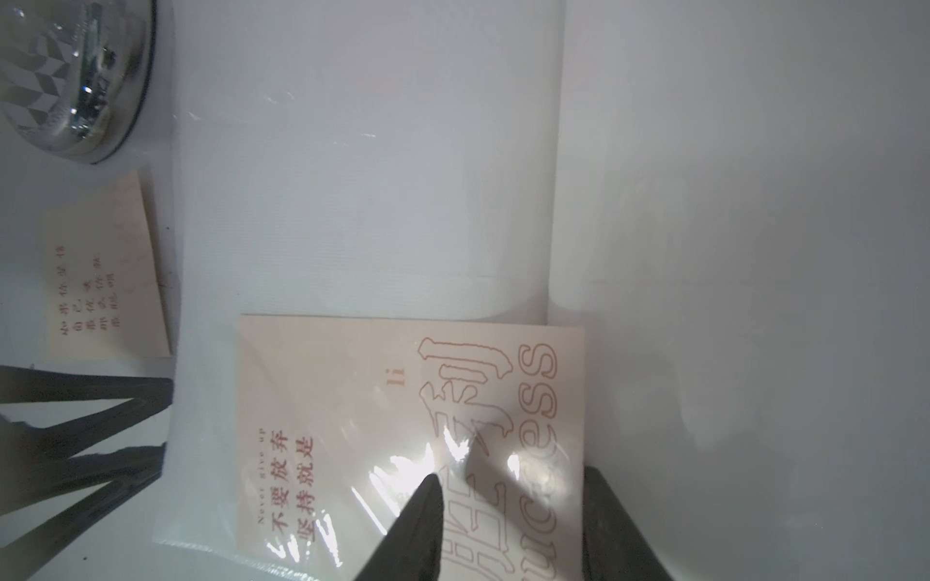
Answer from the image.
Answer true or false: in the wrist camera view, the gripper is to the right of the cream-peach rectangular paper card @ (104,319).
true

If the partly inserted peach card @ (376,402) were picked up and set down right beside the cream-peach rectangular paper card @ (104,319), would it have moved mostly toward the camera or away from the camera?
away from the camera

To grab the cream-peach rectangular paper card @ (104,319), should the gripper head right or left in the camera's view?
left

If a portrait-mode effect kept the foreground crisp and blurred the background, which of the cream-peach rectangular paper card @ (104,319) or the partly inserted peach card @ (376,402) would end up sharper?
the partly inserted peach card

